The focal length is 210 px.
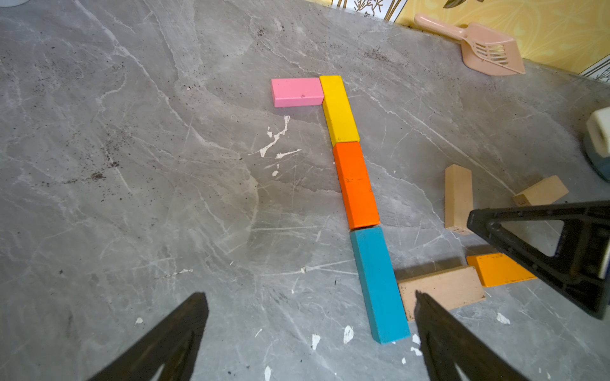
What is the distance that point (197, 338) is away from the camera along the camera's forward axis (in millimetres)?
90

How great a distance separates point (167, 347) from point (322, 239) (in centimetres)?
15.3

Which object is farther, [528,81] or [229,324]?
[528,81]

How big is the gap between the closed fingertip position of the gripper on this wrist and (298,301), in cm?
10.4

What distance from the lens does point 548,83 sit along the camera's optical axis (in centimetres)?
39.0

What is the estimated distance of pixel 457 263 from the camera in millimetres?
230

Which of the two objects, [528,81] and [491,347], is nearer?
[491,347]

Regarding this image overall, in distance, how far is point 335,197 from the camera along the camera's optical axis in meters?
0.230

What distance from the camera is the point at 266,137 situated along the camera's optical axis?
0.788 feet

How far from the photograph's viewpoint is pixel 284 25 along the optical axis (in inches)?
12.21

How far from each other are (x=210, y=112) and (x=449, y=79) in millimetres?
358

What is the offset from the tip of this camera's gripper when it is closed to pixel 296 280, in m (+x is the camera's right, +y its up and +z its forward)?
(-0.009, -0.031, 0.098)

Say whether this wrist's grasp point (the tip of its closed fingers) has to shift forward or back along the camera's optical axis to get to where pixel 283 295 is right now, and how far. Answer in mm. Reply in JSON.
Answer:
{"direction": "forward", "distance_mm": 93}

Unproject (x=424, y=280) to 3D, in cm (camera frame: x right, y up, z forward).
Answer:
(11.2, -8.5, 20.2)

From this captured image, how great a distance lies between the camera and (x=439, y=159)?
0.905ft

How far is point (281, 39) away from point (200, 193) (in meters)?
0.229

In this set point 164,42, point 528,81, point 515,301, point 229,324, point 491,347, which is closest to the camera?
point 229,324

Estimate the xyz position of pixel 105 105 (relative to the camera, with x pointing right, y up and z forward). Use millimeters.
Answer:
(-206, 76, 217)

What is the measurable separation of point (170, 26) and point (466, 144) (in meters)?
0.416

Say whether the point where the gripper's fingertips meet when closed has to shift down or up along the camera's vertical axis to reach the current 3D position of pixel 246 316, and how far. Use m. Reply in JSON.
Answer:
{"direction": "down", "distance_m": 0.052}

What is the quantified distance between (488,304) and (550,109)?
35.9 cm

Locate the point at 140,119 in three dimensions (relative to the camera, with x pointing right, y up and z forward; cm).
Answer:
(-17.1, 6.3, 21.9)

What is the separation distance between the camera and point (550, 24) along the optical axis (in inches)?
14.94

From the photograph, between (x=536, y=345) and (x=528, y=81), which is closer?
(x=536, y=345)

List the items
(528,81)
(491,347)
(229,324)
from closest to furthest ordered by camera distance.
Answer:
(229,324)
(491,347)
(528,81)

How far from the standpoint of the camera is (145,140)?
212 millimetres

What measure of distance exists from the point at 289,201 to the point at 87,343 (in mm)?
180
